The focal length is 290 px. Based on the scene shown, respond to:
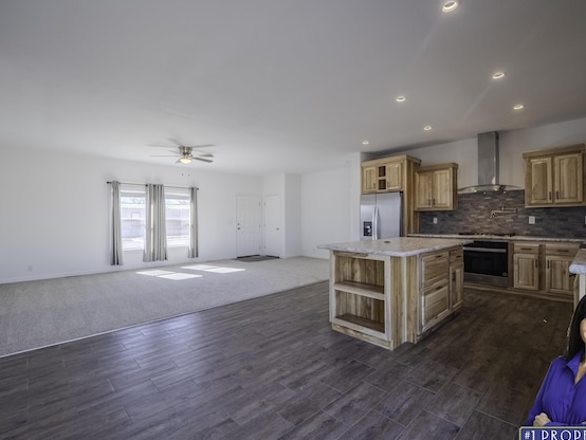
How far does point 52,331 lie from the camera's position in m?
3.35

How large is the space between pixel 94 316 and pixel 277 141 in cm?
399

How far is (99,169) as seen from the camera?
272 inches

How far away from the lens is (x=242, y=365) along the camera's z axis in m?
2.55

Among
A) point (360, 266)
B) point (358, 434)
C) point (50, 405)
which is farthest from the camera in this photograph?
point (360, 266)

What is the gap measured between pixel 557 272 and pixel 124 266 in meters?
8.56

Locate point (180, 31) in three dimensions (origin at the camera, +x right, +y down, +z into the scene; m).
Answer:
(-0.89, -1.50, 2.33)

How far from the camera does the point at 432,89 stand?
3364mm

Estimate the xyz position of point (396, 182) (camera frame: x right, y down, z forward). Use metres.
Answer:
(2.07, -0.76, 5.86)

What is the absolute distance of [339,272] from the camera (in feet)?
11.1

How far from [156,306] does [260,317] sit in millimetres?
1666

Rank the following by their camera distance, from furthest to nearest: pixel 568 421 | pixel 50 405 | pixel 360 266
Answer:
pixel 360 266, pixel 50 405, pixel 568 421

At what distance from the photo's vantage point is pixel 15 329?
3414 millimetres

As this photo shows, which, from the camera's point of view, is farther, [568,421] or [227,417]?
[227,417]

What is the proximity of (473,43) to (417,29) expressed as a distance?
1.95 ft

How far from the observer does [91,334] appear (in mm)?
3248

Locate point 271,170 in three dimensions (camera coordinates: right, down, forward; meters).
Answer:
(-0.65, -1.50, 8.94)

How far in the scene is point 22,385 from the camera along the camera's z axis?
2.29m

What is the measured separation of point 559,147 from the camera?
14.7 ft

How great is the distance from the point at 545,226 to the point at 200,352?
5535 millimetres

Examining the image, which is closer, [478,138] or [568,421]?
[568,421]

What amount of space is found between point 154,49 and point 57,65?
41.4 inches

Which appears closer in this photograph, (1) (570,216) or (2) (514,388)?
(2) (514,388)
